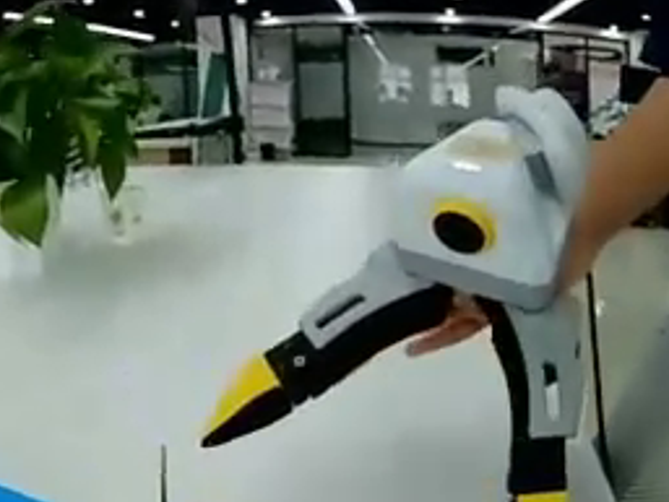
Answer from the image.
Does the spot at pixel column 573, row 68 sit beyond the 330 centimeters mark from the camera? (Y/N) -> Y
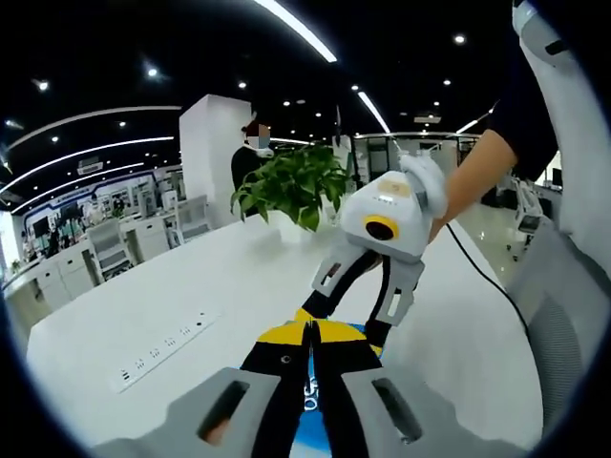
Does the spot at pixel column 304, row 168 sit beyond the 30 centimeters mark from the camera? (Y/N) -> Y
